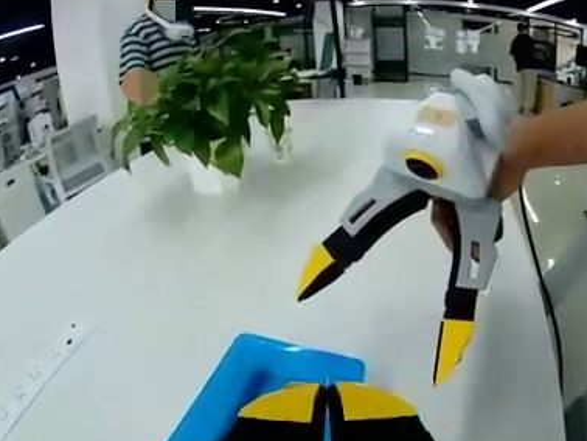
Say the depth of point 165,39.
[A] 24.4in
[B] 48.2in
[C] 95.3in
[D] 188.4in
-> [B]
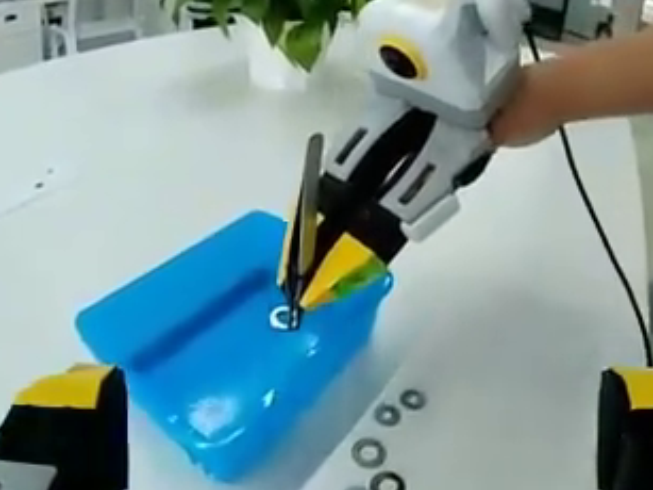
Say the depth of point 160,395.
[A] 39.1in
[B] 24.8in
[C] 15.8in
[D] 10.0in
-> [D]
